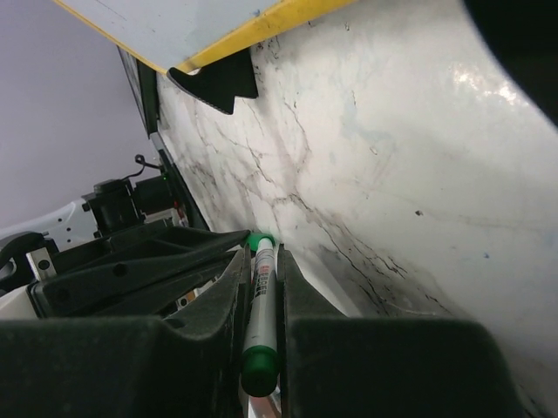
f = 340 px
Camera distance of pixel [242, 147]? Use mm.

around 200 mm

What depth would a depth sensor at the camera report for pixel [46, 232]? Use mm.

around 496 mm

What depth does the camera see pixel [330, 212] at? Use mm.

around 130 mm

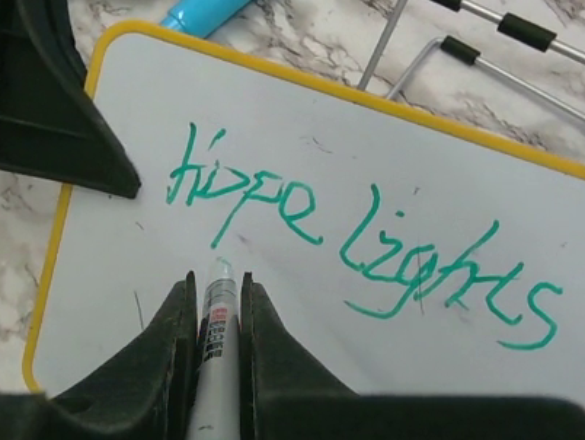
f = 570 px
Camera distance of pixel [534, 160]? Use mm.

around 256 mm

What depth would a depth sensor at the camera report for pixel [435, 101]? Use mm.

around 406 mm

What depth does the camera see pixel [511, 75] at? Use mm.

around 401 mm

